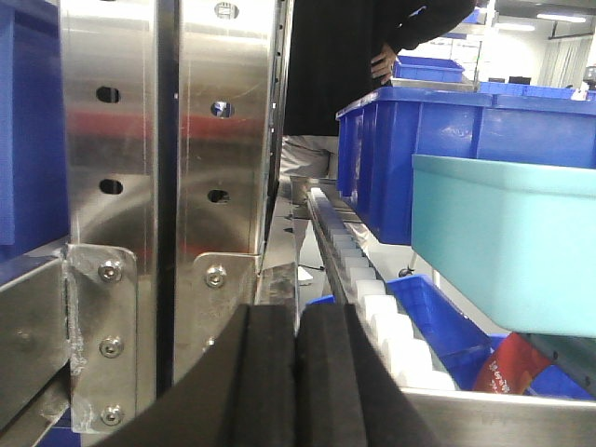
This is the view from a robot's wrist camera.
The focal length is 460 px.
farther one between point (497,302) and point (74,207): point (497,302)
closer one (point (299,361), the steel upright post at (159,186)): point (299,361)
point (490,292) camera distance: 317 mm
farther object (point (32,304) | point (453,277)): point (453,277)
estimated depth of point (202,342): 302 mm
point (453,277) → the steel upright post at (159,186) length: 260 mm
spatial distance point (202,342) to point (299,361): 225 mm
